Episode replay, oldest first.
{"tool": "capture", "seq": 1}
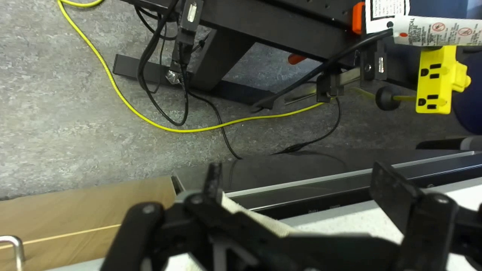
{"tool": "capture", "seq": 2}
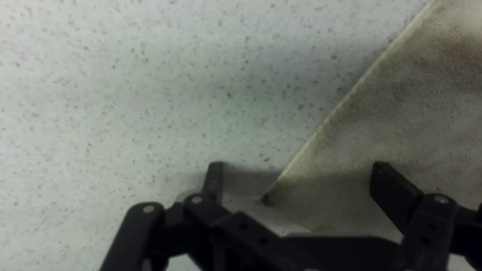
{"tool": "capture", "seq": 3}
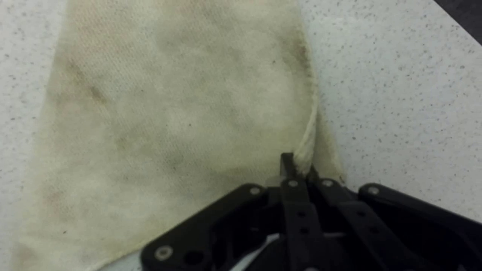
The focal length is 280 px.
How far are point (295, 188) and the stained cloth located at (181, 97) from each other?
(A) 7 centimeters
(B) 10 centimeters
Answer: (B)
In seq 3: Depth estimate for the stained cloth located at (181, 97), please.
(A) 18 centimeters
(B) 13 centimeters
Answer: (A)
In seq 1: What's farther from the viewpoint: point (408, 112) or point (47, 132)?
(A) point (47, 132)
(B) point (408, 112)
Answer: (B)
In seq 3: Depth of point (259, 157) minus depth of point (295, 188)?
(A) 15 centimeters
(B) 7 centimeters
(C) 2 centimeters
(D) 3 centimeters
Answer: (B)
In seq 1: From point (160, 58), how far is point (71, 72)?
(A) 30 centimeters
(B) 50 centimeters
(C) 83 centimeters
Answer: (A)
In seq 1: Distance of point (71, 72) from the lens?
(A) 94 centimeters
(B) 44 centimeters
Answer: (A)
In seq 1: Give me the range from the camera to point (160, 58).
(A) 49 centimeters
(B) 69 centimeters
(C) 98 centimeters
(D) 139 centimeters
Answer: (C)
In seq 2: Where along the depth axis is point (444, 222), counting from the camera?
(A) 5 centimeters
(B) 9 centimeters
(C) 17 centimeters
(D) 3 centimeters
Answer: (B)
